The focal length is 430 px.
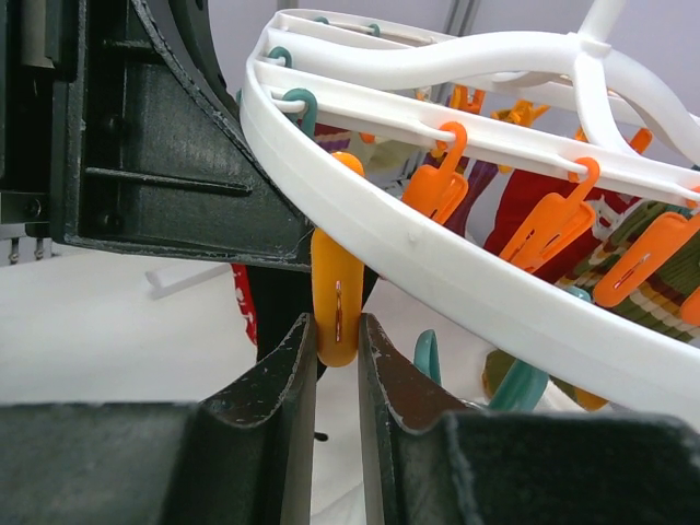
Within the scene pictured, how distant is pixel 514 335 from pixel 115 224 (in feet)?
0.400

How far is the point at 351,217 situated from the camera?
0.106 metres

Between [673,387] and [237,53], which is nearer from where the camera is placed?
[673,387]

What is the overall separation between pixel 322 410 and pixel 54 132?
0.434 m

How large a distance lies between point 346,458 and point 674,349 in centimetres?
42.9

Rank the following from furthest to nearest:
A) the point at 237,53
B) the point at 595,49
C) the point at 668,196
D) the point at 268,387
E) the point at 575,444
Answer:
the point at 237,53, the point at 595,49, the point at 668,196, the point at 268,387, the point at 575,444

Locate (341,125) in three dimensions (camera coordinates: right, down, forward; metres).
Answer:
(-0.003, -0.052, 0.158)

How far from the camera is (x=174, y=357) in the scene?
0.512 m

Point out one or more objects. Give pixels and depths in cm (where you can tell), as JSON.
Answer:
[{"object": "orange clip", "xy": [336, 301], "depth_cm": 12.8}, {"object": "hanger", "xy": [438, 257]}]

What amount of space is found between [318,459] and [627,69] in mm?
434

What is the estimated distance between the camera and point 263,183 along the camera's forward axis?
0.140 m

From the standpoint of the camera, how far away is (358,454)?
18.65 inches

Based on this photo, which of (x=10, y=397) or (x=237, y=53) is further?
(x=237, y=53)

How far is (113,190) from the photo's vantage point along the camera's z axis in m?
0.132

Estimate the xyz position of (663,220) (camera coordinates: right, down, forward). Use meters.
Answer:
(0.142, -0.021, 0.192)

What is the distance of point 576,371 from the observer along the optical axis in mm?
98

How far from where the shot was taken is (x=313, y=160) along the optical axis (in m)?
0.113

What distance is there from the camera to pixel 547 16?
537 mm
